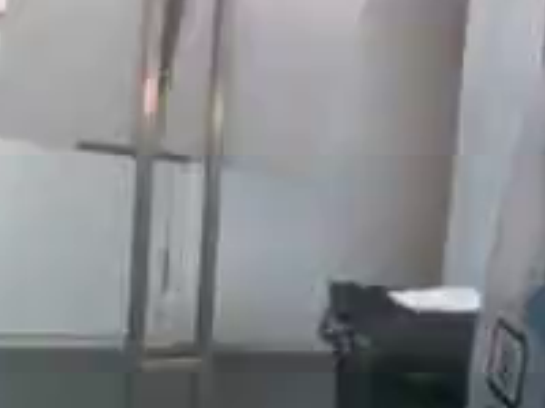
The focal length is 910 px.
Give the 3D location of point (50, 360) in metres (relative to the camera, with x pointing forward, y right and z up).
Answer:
(3.069, -0.716, -0.519)

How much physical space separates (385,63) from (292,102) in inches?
69.15

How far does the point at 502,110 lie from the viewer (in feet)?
6.08

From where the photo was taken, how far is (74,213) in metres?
3.21

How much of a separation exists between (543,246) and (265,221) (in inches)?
117.04

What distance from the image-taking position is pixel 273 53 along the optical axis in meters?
1.57

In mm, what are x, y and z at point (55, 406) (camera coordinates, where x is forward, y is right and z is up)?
(2490, -570, -547)

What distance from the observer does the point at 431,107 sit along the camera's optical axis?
336.9 cm

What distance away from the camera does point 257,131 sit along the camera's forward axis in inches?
62.97

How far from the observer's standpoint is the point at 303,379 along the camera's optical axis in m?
2.91

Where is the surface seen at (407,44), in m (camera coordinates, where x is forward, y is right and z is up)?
(3.327, 0.503, 0.580)

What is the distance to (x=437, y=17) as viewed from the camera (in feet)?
11.02

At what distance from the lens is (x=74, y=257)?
3.21 metres

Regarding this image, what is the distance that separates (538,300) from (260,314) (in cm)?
300.7

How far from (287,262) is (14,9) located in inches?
78.39

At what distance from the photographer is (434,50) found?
11.032 feet
